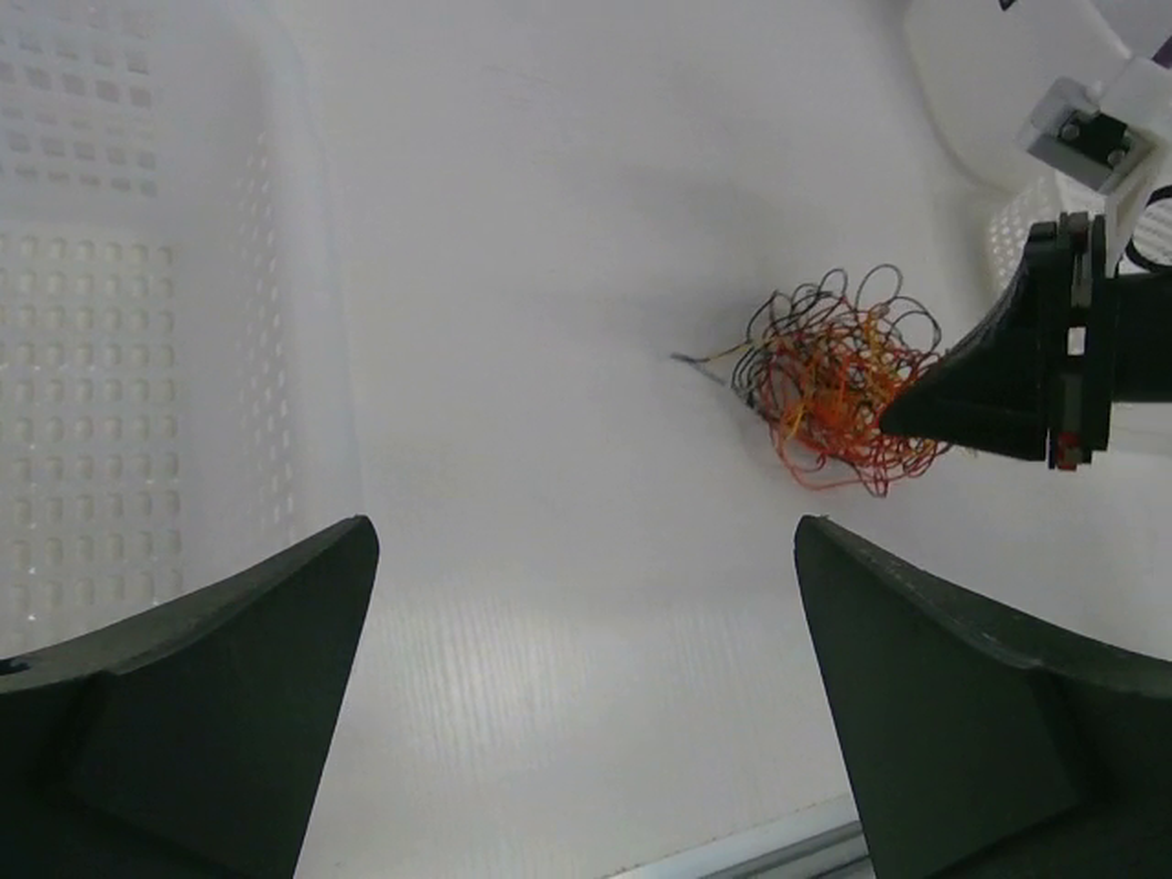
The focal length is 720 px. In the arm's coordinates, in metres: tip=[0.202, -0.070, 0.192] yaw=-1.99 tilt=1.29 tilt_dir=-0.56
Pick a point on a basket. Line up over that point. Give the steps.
Basket: at (176, 420)
Going straight down, the gripper lands at: (398, 637)
Error right in the image ≈ -0.100 m
Error up in the image ≈ 0.080 m
Image right, in the arm's axes = (cos(yaw), sin(yaw)) = (cos(-1.99), sin(-1.99)) = (-0.407, -0.913)
Image up, in the arm's axes = (-sin(yaw), cos(yaw)) = (0.913, -0.407)
Move = error right * image right + error up * image up = -0.100 * (-0.407, -0.913) + 0.080 * (0.913, -0.407) = (0.114, 0.059) m
Goal = tip + move = (0.202, -0.070) + (0.114, 0.059) = (0.316, -0.011) m
Length of the move = sqrt(0.114^2 + 0.059^2) = 0.128 m
Already lined up (within 0.02 m)? 0.128 >= 0.02, so no
